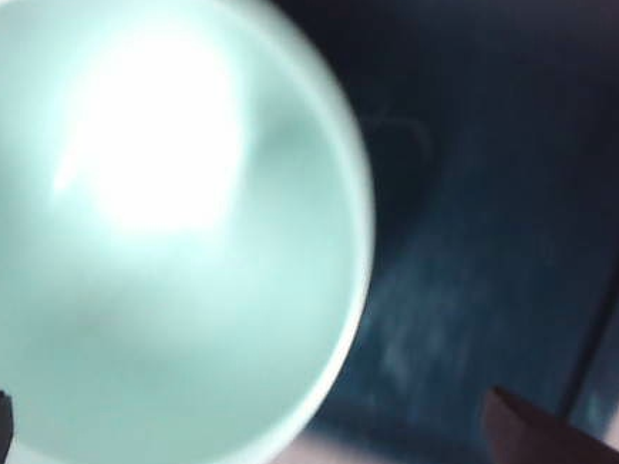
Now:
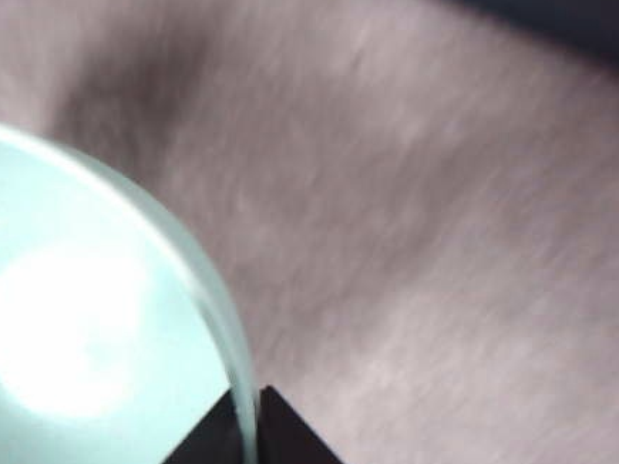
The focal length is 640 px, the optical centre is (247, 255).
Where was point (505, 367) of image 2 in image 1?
out of view
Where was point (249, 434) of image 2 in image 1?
moved
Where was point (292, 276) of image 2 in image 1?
out of view
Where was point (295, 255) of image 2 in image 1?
out of view
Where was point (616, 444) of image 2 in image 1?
out of view
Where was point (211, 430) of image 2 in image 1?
on the gripper
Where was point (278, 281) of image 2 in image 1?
out of view
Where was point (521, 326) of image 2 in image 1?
out of view
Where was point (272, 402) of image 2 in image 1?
on the gripper
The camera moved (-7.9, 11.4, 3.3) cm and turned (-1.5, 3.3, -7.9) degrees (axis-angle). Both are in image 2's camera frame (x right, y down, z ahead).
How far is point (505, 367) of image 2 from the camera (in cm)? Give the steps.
Same point in image 1: out of view, so can't triangulate
Estimated depth ≈ 19.4 cm
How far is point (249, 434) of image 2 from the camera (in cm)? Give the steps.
Same point in image 1: it moved, so can't triangulate
Estimated depth ≈ 10.4 cm
